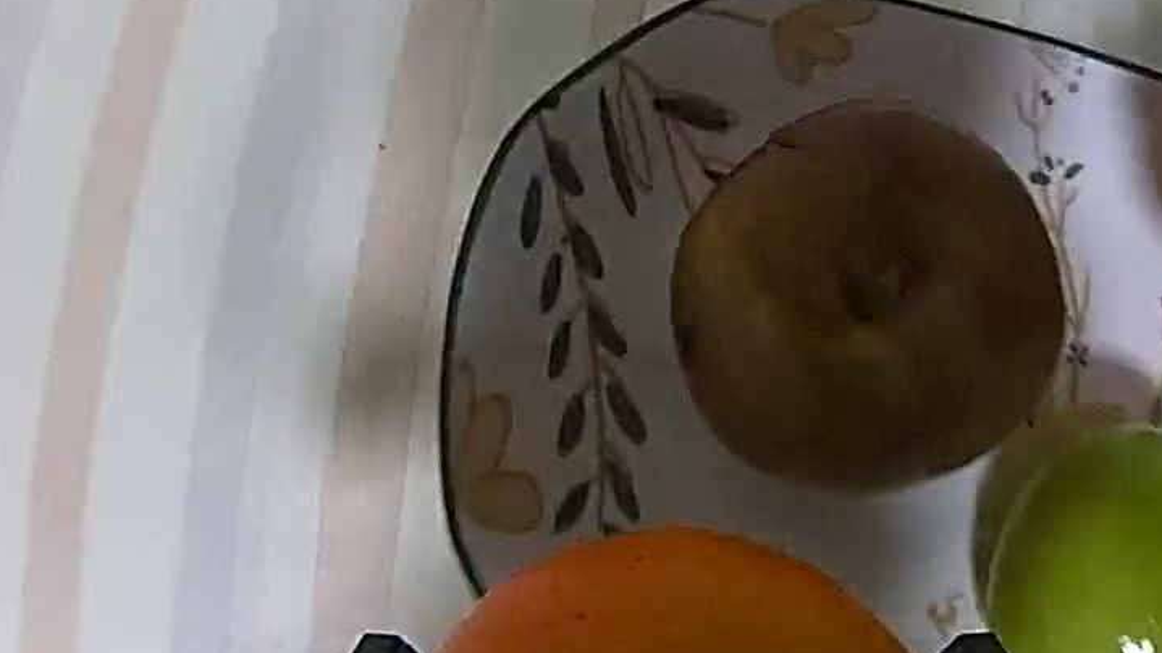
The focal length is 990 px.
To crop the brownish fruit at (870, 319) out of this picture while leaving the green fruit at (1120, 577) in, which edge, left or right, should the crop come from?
left
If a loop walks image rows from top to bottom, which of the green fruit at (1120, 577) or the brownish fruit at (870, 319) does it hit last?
the green fruit
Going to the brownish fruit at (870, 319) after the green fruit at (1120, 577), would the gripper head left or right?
left
